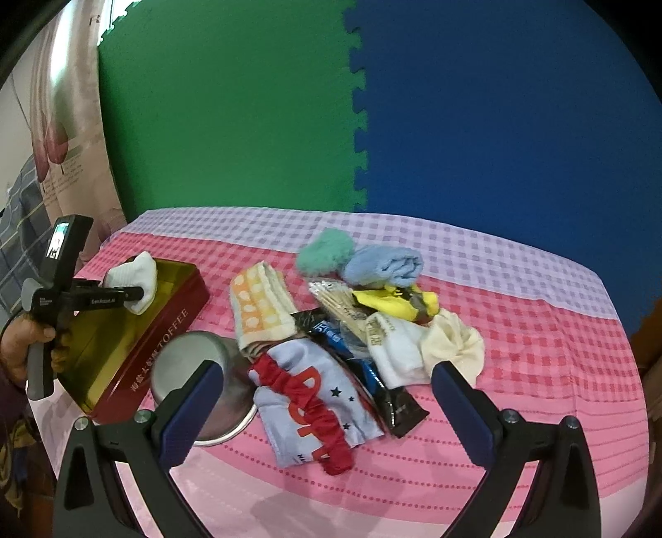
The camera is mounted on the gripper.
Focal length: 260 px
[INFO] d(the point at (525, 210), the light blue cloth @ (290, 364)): 0.469 m
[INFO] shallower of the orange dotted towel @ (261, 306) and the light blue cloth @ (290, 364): the light blue cloth
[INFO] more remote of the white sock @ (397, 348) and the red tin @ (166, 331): the red tin
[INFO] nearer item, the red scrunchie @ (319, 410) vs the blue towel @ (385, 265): the red scrunchie
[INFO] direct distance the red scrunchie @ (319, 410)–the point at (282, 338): 0.082 m
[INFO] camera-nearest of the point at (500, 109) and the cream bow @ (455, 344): the cream bow @ (455, 344)
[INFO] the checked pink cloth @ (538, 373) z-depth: 0.209 m
